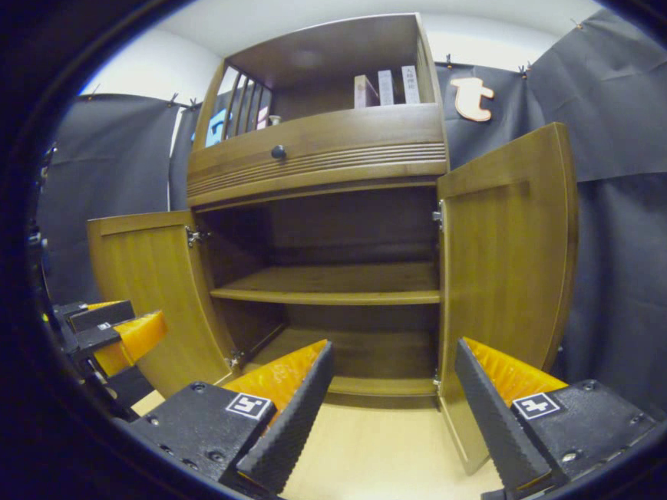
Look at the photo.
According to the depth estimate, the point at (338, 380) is 0.56 m from the camera.
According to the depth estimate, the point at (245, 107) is 0.68 m from the camera.
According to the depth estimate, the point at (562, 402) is 0.04 m from the camera.
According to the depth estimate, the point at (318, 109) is 0.76 m from the camera.
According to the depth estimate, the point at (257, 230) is 0.82 m from the camera.
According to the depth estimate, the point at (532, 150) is 0.09 m from the camera.
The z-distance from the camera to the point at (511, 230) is 0.13 m.
